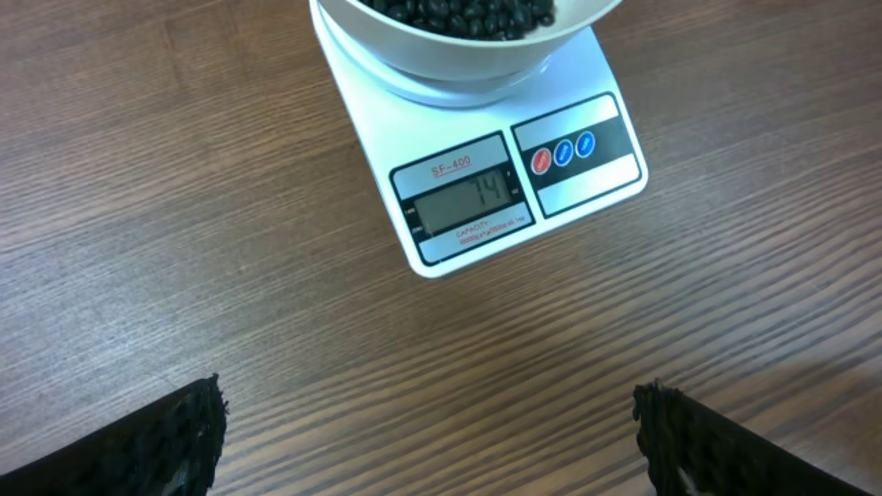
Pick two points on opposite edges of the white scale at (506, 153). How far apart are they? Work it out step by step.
True size ~ 14.9 cm
Edges: (363, 143), (600, 48)
Apparent size = sqrt((600 - 363)**2 + (143 - 48)**2) = 255 px
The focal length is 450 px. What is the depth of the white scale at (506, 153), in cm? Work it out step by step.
Distance = focal length * true size / apparent size = 450 * 14.9 / 255 = 26.3 cm
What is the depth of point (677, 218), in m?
0.281
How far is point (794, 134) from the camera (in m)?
0.300
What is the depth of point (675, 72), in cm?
29.3
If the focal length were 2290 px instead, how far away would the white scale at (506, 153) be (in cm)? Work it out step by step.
Distance = focal length * true size / apparent size = 2290 * 14.9 / 255 = 133.8 cm
